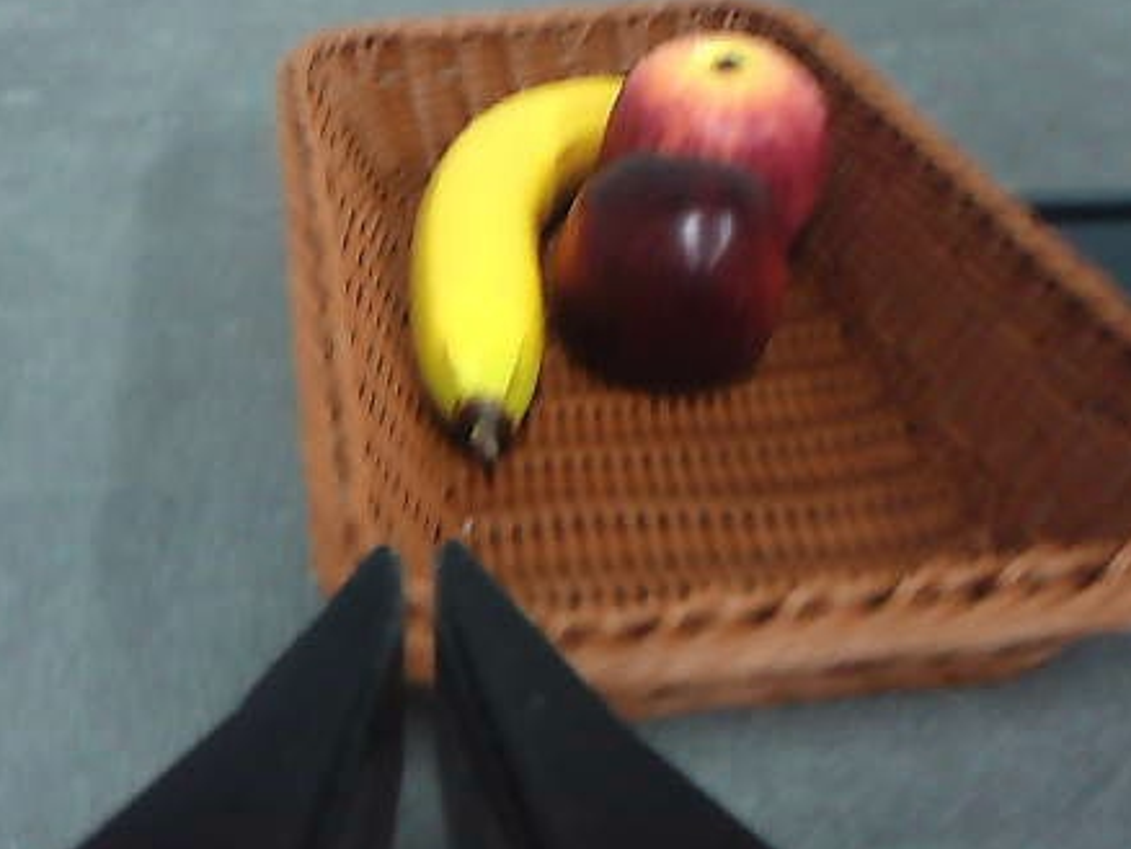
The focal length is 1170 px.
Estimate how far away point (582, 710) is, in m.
0.087
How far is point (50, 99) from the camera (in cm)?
52.7
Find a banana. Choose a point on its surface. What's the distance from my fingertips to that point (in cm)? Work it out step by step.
Where the fingertips would meet: pixel (429, 579), depth ≈ 12.3 cm
Banana: pixel (522, 153), depth ≈ 36.6 cm
Forward = object depth - fingertip depth = 36.6 - 12.3 = 24.3 cm
Right of the fingertips ≈ 3.1 cm
Down from the fingertips ≈ -7.5 cm
Distance = sqrt(forward^2 + right^2 + down^2) = sqrt(24.3^2 + 3.1^2 + (-7.5)^2) = 25.6 cm
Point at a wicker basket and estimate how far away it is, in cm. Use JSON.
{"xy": [964, 470], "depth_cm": 29.3}
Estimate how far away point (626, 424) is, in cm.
31.8
